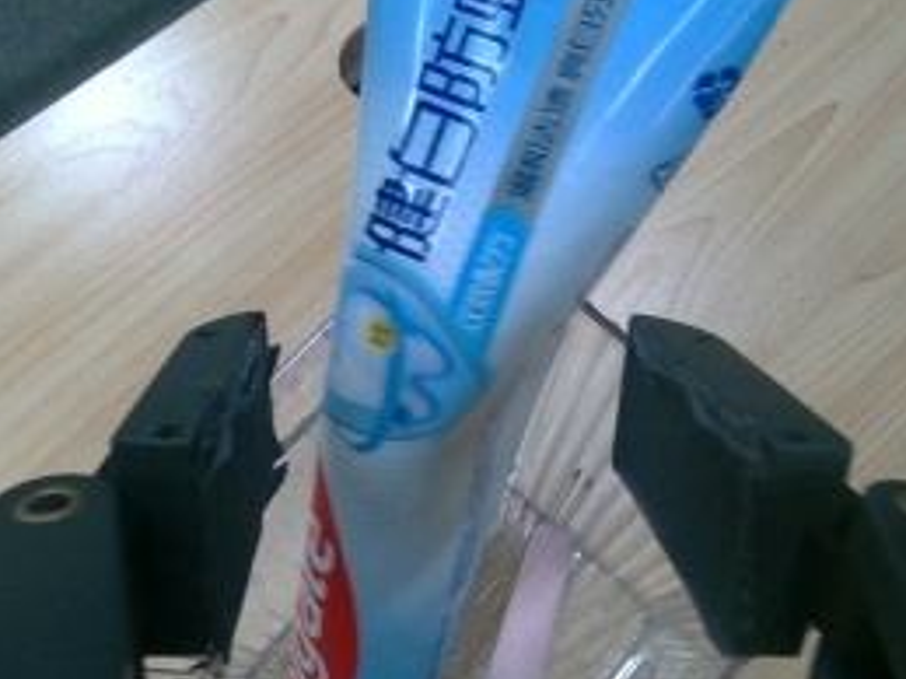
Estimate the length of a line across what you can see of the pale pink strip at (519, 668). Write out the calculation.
Physical span ≈ 1.2 cm
Edges: (490, 661), (544, 674)
Span in pixels = √((544 − 490)² + (674 − 661)²) = 56 px
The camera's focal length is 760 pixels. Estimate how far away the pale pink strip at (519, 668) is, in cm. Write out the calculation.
Distance from the camera = focal length × physical span / span in pixels = 760 × 1.2 / 56 = 16.3 cm
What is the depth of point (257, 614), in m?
0.219
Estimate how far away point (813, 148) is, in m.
0.271
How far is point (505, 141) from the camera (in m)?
0.096
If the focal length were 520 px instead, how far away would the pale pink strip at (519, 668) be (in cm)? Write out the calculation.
Distance from the camera = focal length × physical span / span in pixels = 520 × 1.2 / 56 = 11.1 cm
